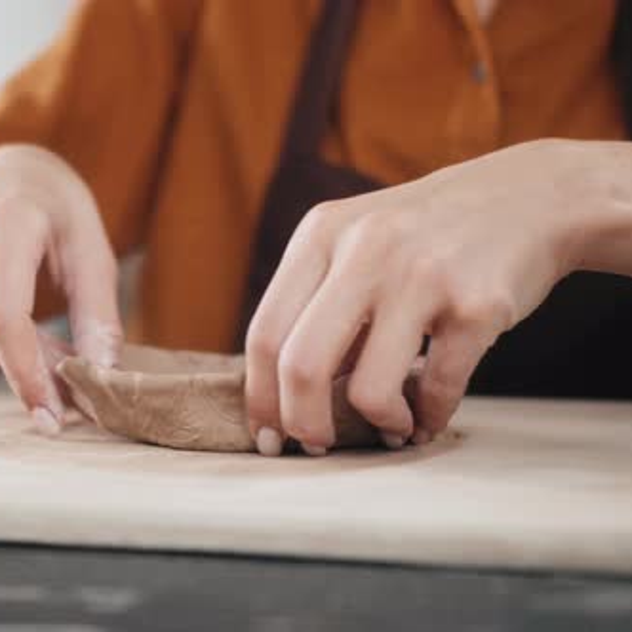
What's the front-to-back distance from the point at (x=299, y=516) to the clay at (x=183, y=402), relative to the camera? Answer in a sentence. It's 12.7 cm deeper.
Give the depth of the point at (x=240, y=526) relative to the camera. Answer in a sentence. Its depth is about 59.4 cm.
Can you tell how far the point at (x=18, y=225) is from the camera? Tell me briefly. Depth: 82.4 cm.
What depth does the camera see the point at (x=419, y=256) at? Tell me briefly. Looks like 69.0 cm.
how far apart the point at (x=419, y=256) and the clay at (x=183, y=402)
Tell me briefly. 12.4 cm
